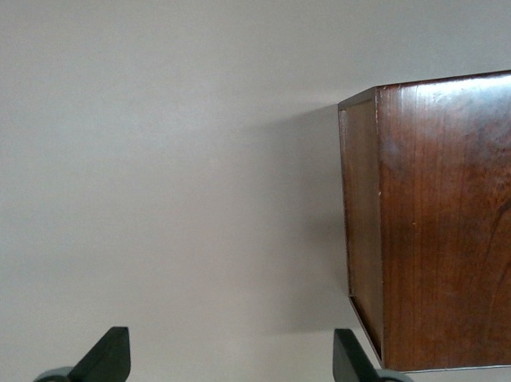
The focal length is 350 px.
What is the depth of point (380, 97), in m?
0.36
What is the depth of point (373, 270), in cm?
44.3
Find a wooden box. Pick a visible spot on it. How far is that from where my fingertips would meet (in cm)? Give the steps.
Where the fingertips would meet: at (231, 347), depth: about 16.4 cm
Wooden box: at (438, 151), depth: about 36.7 cm
Forward = object depth - fingertip depth = 36.7 - 16.4 = 20.3 cm
Right of the fingertips: about 20.8 cm
Down from the fingertips: about -13.1 cm
Distance = sqrt(forward^2 + right^2 + down^2) = sqrt(20.3^2 + 20.8^2 + (-13.1)^2) = 31.9 cm
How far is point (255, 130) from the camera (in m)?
0.58
